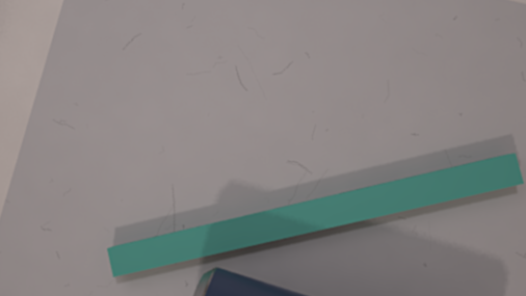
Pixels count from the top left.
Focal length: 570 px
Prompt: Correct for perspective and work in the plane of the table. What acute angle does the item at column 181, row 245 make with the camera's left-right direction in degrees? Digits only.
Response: 14

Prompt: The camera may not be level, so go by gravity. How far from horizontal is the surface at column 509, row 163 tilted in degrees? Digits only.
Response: 0

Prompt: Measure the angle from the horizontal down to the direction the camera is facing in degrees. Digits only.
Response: 85

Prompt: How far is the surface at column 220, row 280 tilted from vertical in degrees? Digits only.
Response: 24

